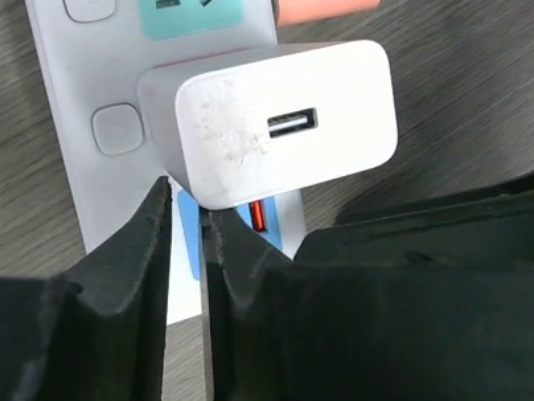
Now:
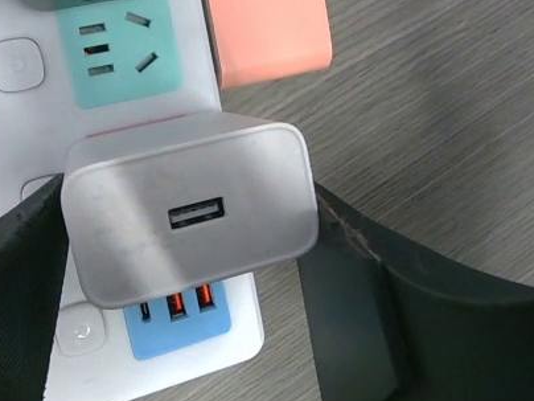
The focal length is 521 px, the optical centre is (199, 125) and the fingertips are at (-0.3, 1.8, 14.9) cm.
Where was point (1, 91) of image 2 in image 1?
[75, 21]
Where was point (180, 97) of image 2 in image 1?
[240, 31]
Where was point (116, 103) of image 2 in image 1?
[182, 36]
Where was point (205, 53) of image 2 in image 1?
out of view
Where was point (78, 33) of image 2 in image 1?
out of view
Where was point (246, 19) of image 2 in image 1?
out of view
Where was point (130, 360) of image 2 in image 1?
[188, 278]
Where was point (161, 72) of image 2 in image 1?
[224, 6]
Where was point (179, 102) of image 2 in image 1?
[239, 36]
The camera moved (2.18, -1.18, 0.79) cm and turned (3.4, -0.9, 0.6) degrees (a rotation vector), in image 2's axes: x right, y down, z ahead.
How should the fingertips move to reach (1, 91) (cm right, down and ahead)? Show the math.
Same point in image 1: (75, 21)
Lens distortion: small
Corrected for the turn = (75, 21) rotated by (-3.4, 0.9, -0.6) degrees = (84, 54)
Shift in x = 84 − 1 = 83 px
Pixels from centre = 84 − 199 = -115 px
Depth = (focal length × move right − pixels from centre × move ahead) / shift = (521 × 2.18 − (-115) × 0.79) / 83 = (1135.78 − (-90.85)) / 83 = 1226.63 / 83 = 14.8 cm
Right of the camera = (x − centre x) × depth / focal length = (1 − 199) × 14.8 / 521 = -5.6 cm
Down from the camera = (y − centre y) × depth / focal length = (91 − 125) × 14.8 / 521 = -1.0 cm
Offset = (right, down, depth) − fingertips = (-5.6, -1.0, 14.8) − (-0.3, 1.8, 14.9) = (-5.3, -2.8, -0.1) cm
If I closed now, would that point be between the fingertips? no
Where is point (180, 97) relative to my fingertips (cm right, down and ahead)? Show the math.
Same point in image 1: (240, 31)
Lens distortion: small
Corrected for the turn = (240, 31) rotated by (-3.4, 0.9, -0.6) degrees = (247, 62)
Shift in x = 247 − 180 = 67 px
Pixels from centre = 247 − 199 = 48 px
Depth = (focal length × move right − pixels from centre × move ahead) / shift = (521 × 2.18 − 48 × 0.79) / 67 = (1135.78 − 37.92) / 67 = 1097.86 / 67 = 16.4 cm
Right of the camera = (x − centre x) × depth / focal length = (180 − 199) × 16.4 / 521 = -0.6 cm
Down from the camera = (y − centre y) × depth / focal length = (97 − 125) × 16.4 / 521 = -0.9 cm
Offset = (right, down, depth) − fingertips = (-0.6, -0.9, 16.4) − (-0.3, 1.8, 14.9) = (-0.3, -2.7, 1.5) cm
If I closed now, would that point be between the fingertips? no
